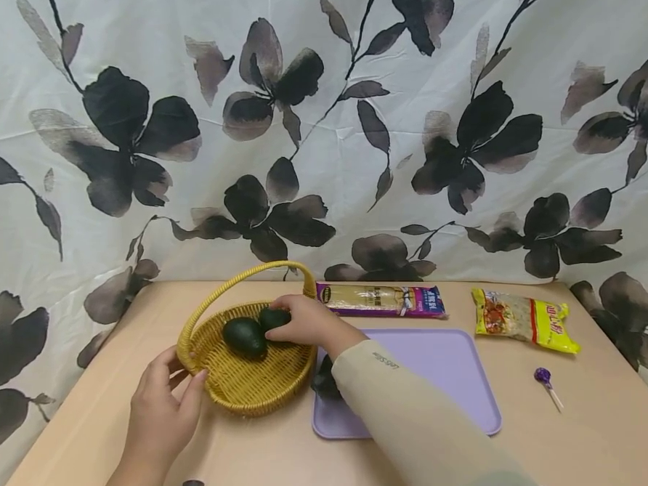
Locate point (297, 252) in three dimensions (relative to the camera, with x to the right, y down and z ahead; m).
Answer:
(-0.054, 0.023, 0.744)

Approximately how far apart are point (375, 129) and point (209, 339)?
0.501m

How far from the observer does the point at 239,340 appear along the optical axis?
617 mm

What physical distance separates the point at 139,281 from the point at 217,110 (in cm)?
46.0

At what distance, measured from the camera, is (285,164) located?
0.629 m

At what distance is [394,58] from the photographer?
49.2 cm

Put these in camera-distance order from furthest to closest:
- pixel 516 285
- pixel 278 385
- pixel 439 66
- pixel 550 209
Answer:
pixel 516 285 > pixel 550 209 > pixel 278 385 > pixel 439 66

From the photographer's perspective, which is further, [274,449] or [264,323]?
[264,323]

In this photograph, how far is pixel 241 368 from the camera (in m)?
0.618

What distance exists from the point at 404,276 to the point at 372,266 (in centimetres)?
8.8

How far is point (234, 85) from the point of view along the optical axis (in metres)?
0.525

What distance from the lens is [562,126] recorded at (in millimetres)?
539

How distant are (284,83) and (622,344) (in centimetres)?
83.5

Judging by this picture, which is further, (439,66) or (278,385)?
(278,385)

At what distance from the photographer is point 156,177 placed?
64.6 cm

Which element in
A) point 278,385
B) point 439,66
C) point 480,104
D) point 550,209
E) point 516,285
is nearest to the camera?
point 439,66

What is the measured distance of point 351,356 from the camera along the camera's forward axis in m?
0.418

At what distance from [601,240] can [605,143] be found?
0.204 meters

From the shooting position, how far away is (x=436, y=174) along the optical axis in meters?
0.615

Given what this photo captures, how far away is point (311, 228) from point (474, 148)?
1.149ft

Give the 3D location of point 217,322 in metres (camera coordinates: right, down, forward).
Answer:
(-0.190, 0.160, 0.642)

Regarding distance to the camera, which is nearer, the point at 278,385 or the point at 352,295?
the point at 278,385

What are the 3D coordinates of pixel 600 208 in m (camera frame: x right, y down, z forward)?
(0.526, -0.073, 0.589)
